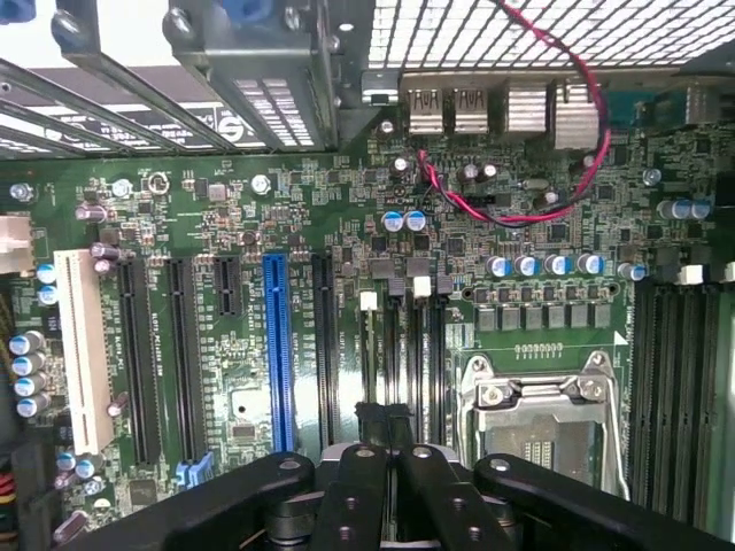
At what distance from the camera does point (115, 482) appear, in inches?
About 8.1 inches
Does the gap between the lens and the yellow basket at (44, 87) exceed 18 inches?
Not in view
